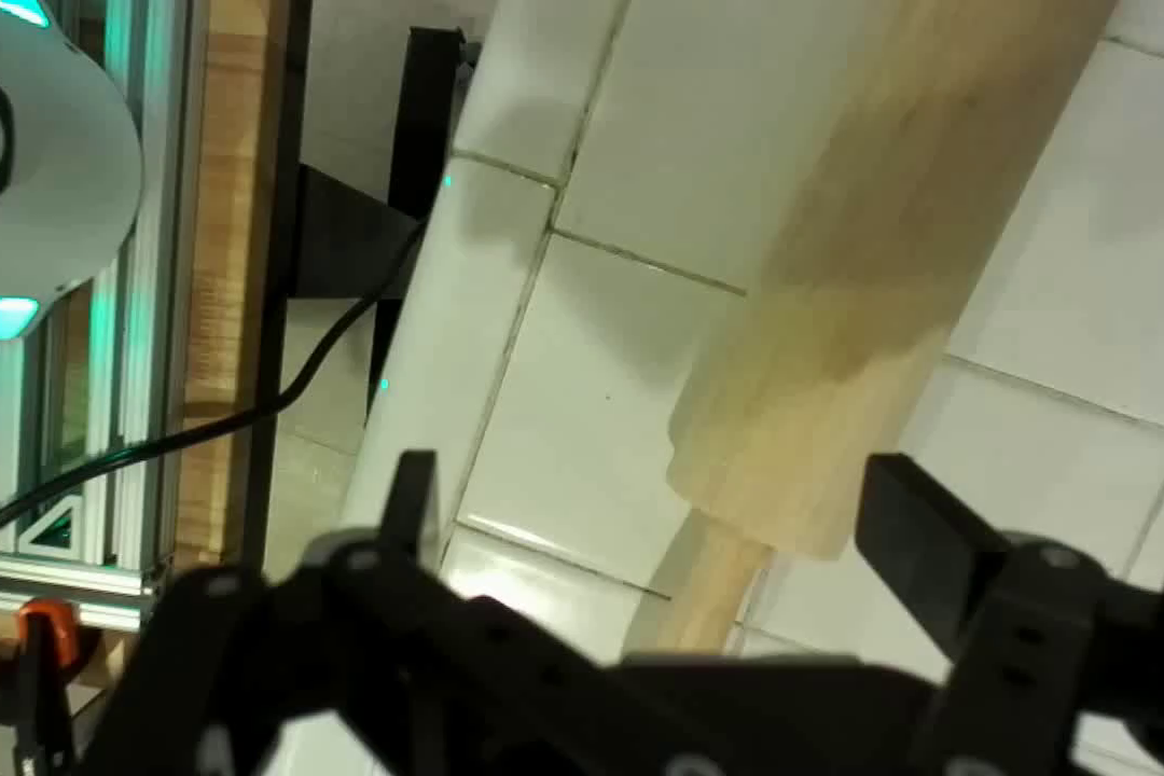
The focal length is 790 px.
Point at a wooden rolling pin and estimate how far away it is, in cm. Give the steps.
Pixel: (806, 384)
Endpoints: (765, 261), (942, 351)
Size in the image = sqrt((942 - 765)^2 + (351 - 261)^2) = 199 px
True size ≈ 5.3 cm
Distance from the camera = focal length * true size / size in the image = 790 * 5.3 / 199 = 21.0 cm
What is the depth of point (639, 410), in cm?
27.5
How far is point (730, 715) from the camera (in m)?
0.087
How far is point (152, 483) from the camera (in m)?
0.437
